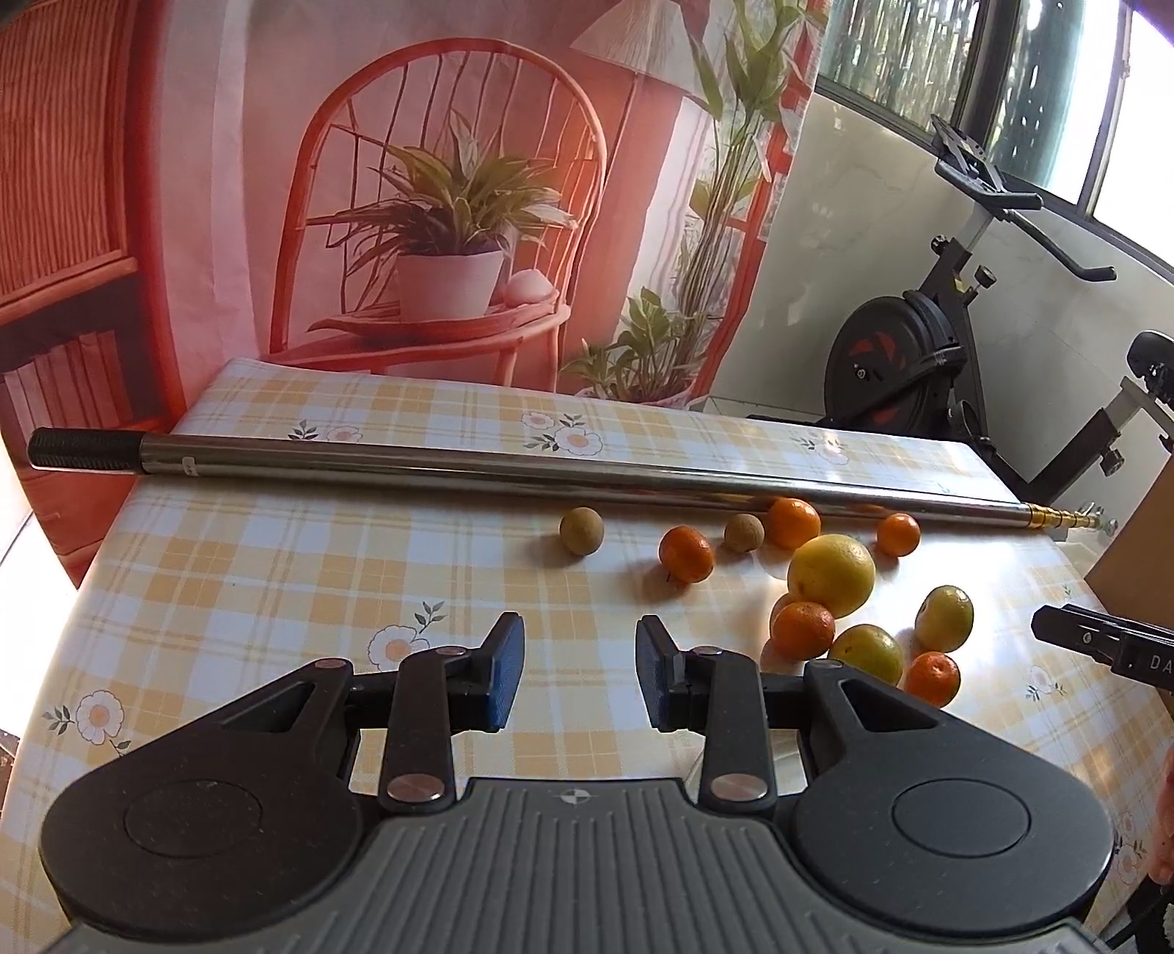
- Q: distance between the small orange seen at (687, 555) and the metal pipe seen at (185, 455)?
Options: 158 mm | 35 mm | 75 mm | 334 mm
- 334 mm
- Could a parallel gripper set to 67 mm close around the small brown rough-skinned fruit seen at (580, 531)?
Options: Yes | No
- Yes
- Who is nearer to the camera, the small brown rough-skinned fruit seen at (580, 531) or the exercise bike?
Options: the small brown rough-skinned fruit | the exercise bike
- the small brown rough-skinned fruit
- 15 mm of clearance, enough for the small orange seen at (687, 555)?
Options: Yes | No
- No
